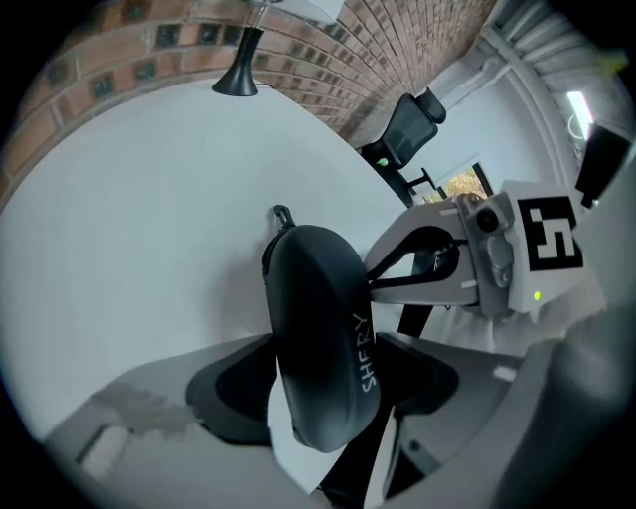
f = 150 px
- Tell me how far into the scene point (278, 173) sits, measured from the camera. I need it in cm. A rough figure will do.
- 16 cm.
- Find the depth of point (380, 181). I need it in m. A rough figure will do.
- 0.30 m.
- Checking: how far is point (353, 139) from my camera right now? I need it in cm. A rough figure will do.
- 124 cm.
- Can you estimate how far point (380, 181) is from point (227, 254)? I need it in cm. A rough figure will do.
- 32 cm.
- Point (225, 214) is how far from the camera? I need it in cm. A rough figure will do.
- 12 cm.
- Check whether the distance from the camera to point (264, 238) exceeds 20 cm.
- No.
